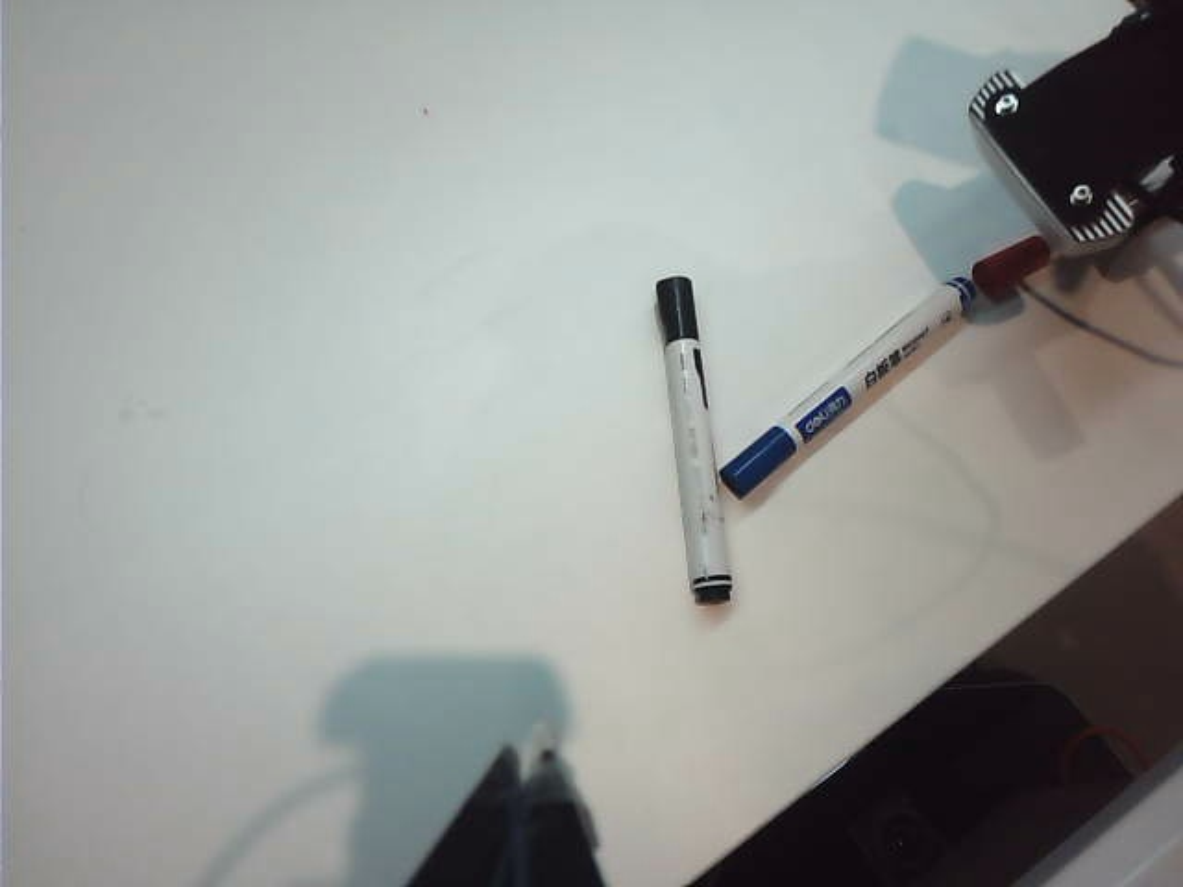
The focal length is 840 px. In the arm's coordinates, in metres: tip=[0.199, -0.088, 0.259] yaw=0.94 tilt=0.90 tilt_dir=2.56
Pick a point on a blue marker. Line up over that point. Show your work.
Blue marker: pixel (841, 392)
Spot straight below the gripper: (607, 793)
Error right in the picture: about 0.096 m
Error up in the picture: about 0.160 m
Picture right, in the arm's axes = (cos(yaw), sin(yaw)) = (cos(0.94), sin(0.94)) = (0.590, 0.808)
Picture up, in the arm's axes = (-sin(yaw), cos(yaw)) = (-0.808, 0.590)
Move = error right * picture right + error up * picture up = 0.096 * (0.590, 0.808) + 0.160 * (-0.808, 0.590) = (-0.073, 0.172) m
New position = tip + move = (0.199, -0.088) + (-0.073, 0.172) = (0.126, 0.084) m
Length of the move = sqrt((-0.073)^2 + 0.172^2) = 0.187 m
Lined up to begin with (within 0.02 m)? 0.187 >= 0.02, so no
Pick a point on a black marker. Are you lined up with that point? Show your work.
Black marker: pixel (694, 446)
Spot straight below the gripper: (607, 793)
Error right in the picture: about 0.034 m
Error up in the picture: about 0.135 m
Picture right, in the arm's axes = (cos(yaw), sin(yaw)) = (cos(0.94), sin(0.94)) = (0.590, 0.808)
Picture up, in the arm's axes = (-sin(yaw), cos(yaw)) = (-0.808, 0.590)
Move = error right * picture right + error up * picture up = 0.034 * (0.590, 0.808) + 0.135 * (-0.808, 0.590) = (-0.089, 0.107) m
New position = tip + move = (0.199, -0.088) + (-0.089, 0.107) = (0.110, 0.019) m
Length of the move = sqrt((-0.089)^2 + 0.107^2) = 0.139 m
Lined up (within 0.02 m)? 0.139 >= 0.02, so no
